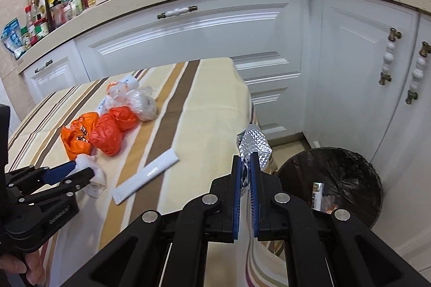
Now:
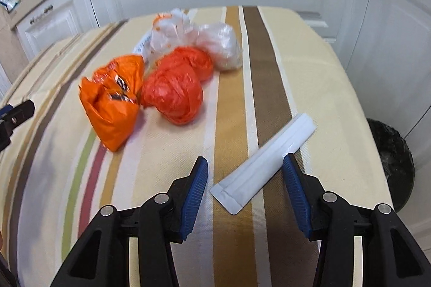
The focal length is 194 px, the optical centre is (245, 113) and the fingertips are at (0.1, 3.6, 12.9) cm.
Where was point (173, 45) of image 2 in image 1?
[116, 104]
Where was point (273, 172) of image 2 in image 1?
[142, 184]
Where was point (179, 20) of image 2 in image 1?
[123, 86]
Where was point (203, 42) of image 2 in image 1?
[127, 103]
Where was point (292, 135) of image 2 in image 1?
[159, 163]
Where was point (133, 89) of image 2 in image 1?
[90, 134]
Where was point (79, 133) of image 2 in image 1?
[63, 159]
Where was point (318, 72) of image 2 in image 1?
[211, 116]
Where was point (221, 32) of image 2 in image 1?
[134, 96]
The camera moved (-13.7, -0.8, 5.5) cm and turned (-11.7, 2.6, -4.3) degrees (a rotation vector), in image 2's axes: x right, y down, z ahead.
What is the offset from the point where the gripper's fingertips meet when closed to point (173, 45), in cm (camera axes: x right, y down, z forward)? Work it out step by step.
Same point in image 1: (116, 104)
Lens distortion: too large to triangulate
Depth by eye ≈ 18.6 cm
Right of the camera ≈ -7.6 cm
Down from the camera ≈ -7.2 cm
Offset = (right, down, depth) − fingertips = (-7.6, -7.2, 18.6) − (0.1, 3.6, 12.9) = (-7.7, -10.8, 5.7) cm
Is that point where the fingertips would close? no
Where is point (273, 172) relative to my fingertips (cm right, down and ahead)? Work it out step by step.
Same point in image 1: (142, 184)
Lens distortion: too large to triangulate
Depth by eye ≈ 12.1 cm
Right of the camera ≈ 1.9 cm
Down from the camera ≈ 3.9 cm
Offset = (right, down, depth) − fingertips = (1.9, 3.9, 12.1) − (0.1, 3.6, 12.9) = (1.8, 0.3, -0.8) cm
Is that point where the fingertips would close? yes
